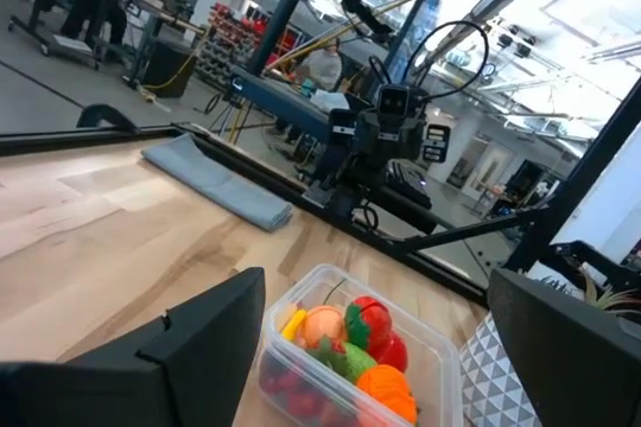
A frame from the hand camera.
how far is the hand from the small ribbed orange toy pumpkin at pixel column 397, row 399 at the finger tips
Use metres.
About 0.212 m from the small ribbed orange toy pumpkin at pixel column 397, row 399.
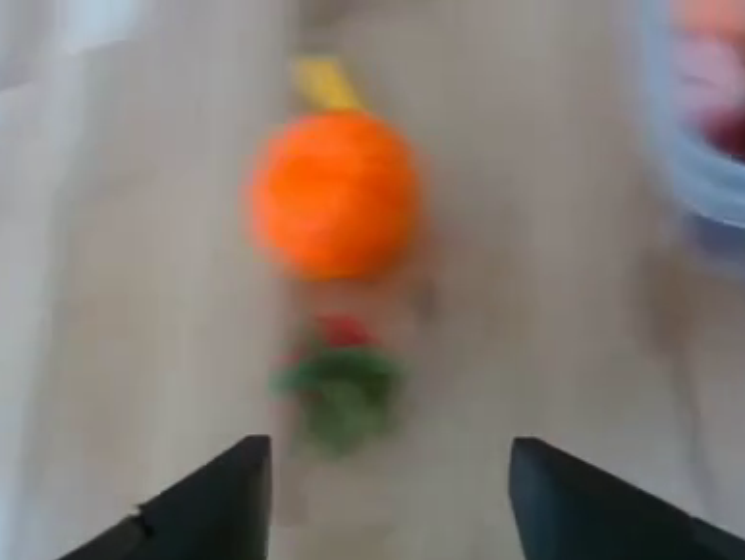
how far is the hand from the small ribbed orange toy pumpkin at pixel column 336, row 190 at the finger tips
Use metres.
About 0.101 m from the small ribbed orange toy pumpkin at pixel column 336, row 190.
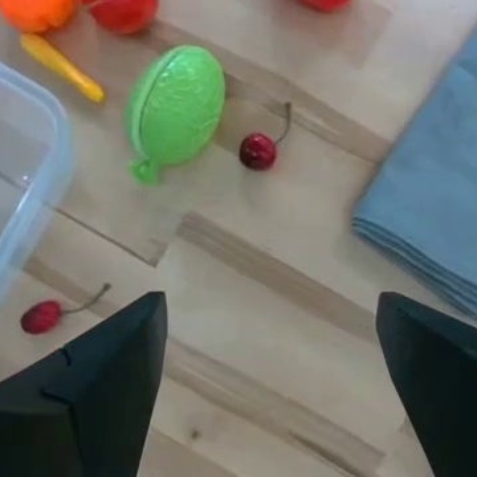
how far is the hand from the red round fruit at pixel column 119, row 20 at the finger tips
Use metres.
About 0.218 m from the red round fruit at pixel column 119, row 20.
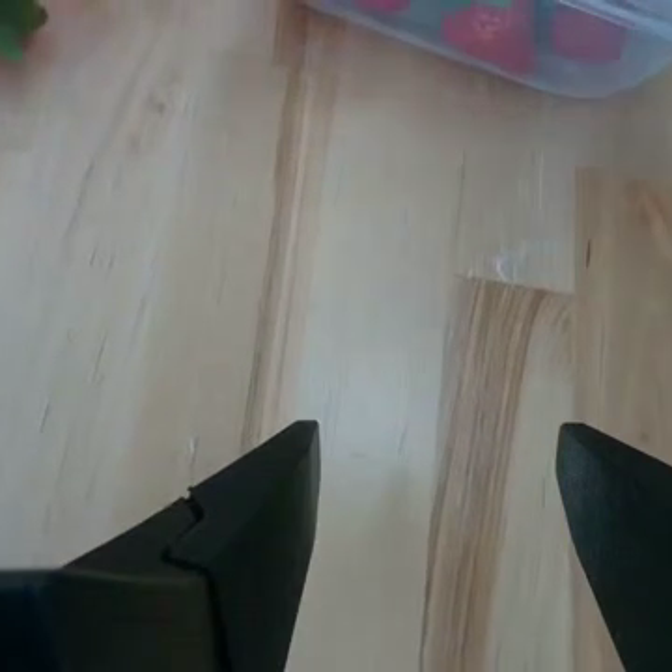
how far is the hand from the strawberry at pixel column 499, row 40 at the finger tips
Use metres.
About 0.149 m from the strawberry at pixel column 499, row 40.
